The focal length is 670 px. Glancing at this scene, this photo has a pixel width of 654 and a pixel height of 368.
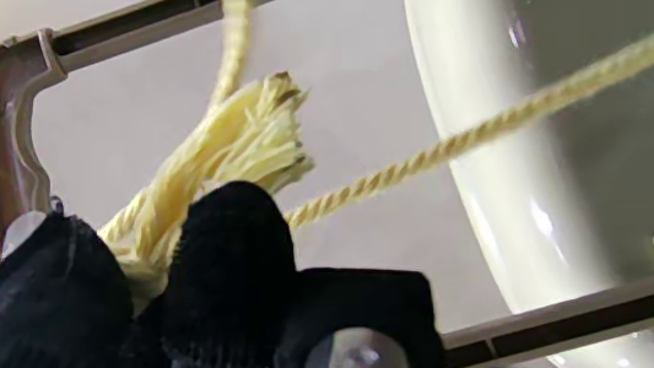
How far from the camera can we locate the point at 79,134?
0.366 meters

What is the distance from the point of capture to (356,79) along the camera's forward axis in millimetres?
409

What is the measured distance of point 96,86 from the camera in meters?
0.368

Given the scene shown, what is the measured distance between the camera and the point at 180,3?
0.163 metres

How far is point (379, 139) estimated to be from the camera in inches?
15.95
